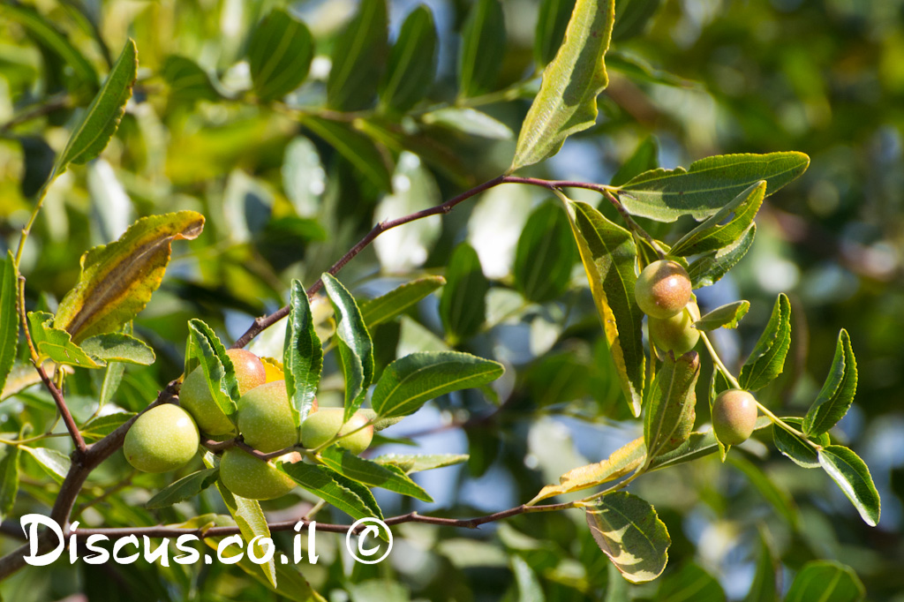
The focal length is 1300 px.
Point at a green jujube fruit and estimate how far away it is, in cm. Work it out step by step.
Pixel: (161, 440)
Endpoints: (125, 458), (194, 423)
Size in pixels = √((194 − 125)² + (458 − 423)²) = 77 px
Physical size ≈ 2.1 cm
Distance from the camera = focal length × physical size ÷ size in pixels = 1300 × 2.1 ÷ 77 = 35.5 cm
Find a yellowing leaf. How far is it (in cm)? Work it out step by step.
Pixel: (124, 274)
Endpoints: (64, 329), (194, 212)
Size in pixels = √((194 − 64)² + (329 − 212)²) = 175 px
Physical size ≈ 5.3 cm
Distance from the camera = focal length × physical size ÷ size in pixels = 1300 × 5.3 ÷ 175 = 39.4 cm
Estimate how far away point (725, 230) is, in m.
0.373
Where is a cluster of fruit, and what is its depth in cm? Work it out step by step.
Pixel: (252, 423)
Endpoints: (126, 434), (372, 426)
Size in pixels = √((372 − 126)² + (434 − 426)²) = 246 px
Physical size ≈ 6.8 cm
Distance from the camera = focal length × physical size ÷ size in pixels = 1300 × 6.8 ÷ 246 = 35.9 cm
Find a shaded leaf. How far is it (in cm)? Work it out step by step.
Pixel: (630, 535)
Endpoints: (601, 497), (659, 575)
Size in pixels = √((659 − 601)² + (575 − 497)²) = 97 px
Physical size ≈ 2.8 cm
Distance from the camera = focal length × physical size ÷ size in pixels = 1300 × 2.8 ÷ 97 = 37.5 cm
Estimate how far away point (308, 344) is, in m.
0.364
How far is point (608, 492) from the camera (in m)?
0.389
